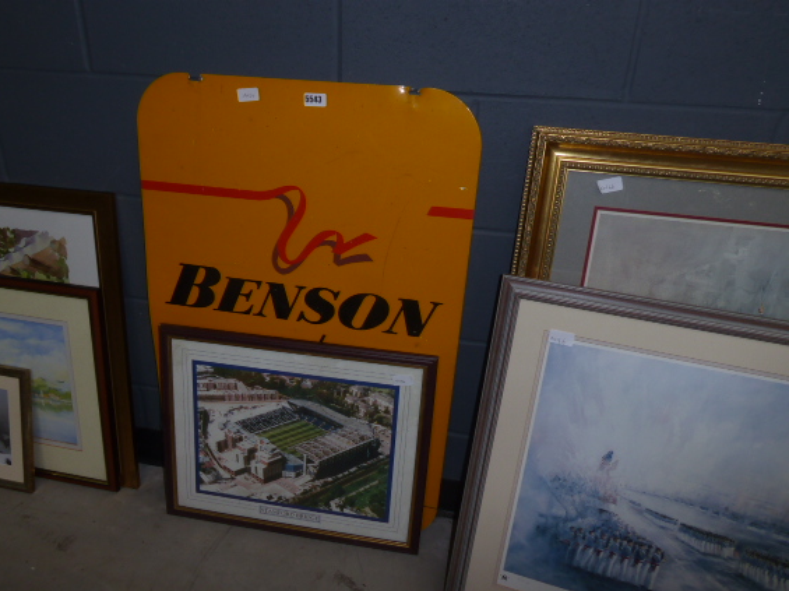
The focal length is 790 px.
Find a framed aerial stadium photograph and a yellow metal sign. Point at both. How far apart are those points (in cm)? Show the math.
Framed aerial stadium photograph: pixel (296, 435), depth ≈ 151.8 cm
Yellow metal sign: pixel (314, 217), depth ≈ 138.9 cm
Offset across the image ≈ 40.9 cm
Depth offset = 151.8 - 138.9 = 12.9 cm
Total distance = √(offset across the image² + depth offset²) = √(40.9² + 12.9²) = 42.9 cm
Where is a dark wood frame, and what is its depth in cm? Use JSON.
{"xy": [319, 352], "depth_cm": 145.1}
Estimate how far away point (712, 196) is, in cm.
125.1
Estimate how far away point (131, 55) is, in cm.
136.2
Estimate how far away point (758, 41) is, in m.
1.190
